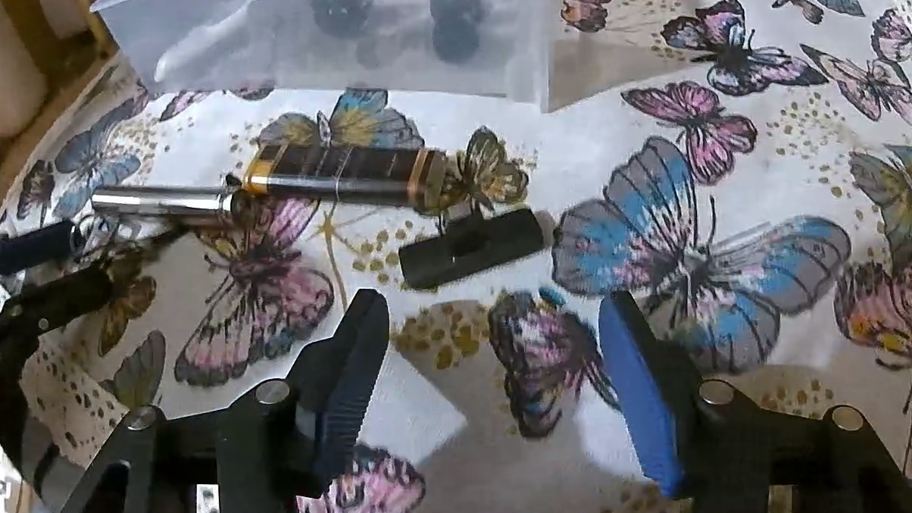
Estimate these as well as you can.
- Is there more horizontal room between the steel tube and the left edge of the photo than between it and the right edge?
- No.
- If you reflected this image in a mirror held along its side edge, would the reflection show the steel tube to the right or left of the dark brown lighter?
- Right.
- Should a person facing the camera turn left to look at the cloth seen at (882,216)?
- Yes.
